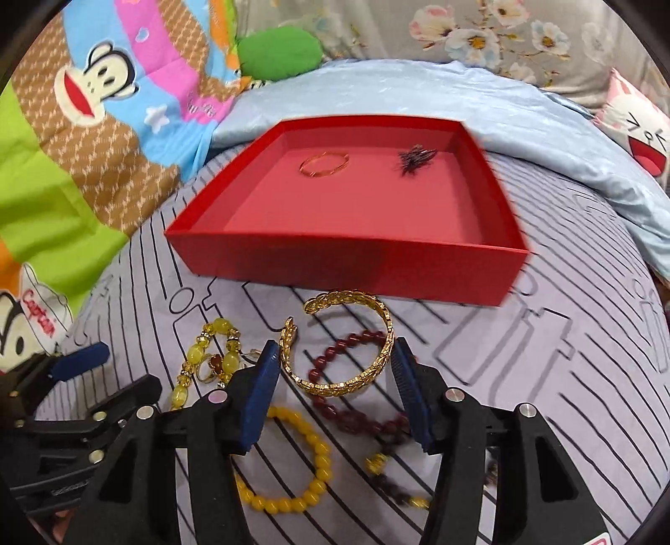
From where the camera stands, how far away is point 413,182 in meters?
0.242

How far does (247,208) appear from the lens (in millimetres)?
249

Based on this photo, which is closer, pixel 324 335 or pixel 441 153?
pixel 324 335

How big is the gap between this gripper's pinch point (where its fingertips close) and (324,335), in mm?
27

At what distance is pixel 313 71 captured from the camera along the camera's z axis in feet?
2.343

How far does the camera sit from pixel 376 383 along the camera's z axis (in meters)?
0.132

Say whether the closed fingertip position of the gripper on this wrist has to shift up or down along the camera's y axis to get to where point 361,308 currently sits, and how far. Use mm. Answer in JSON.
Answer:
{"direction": "up", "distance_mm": 20}

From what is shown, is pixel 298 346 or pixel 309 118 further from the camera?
pixel 309 118

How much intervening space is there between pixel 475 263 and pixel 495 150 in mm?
266

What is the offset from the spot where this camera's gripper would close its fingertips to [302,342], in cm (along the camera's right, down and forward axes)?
(-2.1, 0.0, 2.4)

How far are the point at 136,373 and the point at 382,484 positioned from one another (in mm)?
186

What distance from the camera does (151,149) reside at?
32.8cm

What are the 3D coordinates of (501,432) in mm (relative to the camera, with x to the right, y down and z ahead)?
(52, 48, 60)

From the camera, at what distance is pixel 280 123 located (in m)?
0.296

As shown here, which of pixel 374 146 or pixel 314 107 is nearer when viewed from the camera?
pixel 374 146

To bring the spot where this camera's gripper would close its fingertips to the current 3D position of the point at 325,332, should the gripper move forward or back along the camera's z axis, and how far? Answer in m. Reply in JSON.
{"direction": "forward", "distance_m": 0.026}

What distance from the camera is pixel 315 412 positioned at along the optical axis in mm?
126

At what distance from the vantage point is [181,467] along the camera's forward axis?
10.6 cm

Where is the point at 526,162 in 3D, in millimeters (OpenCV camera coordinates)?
(267, -167, 263)

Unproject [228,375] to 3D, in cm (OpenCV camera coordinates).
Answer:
(-6.6, 5.7, 14.2)

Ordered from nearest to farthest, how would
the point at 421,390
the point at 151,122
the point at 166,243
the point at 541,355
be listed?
the point at 421,390, the point at 541,355, the point at 166,243, the point at 151,122

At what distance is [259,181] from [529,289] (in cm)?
29.1

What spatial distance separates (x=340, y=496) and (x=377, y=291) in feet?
0.395

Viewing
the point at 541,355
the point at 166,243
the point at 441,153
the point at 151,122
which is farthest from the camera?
the point at 151,122

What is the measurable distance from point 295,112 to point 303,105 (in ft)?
0.167

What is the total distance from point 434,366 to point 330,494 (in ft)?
0.294

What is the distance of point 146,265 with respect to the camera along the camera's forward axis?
0.222m
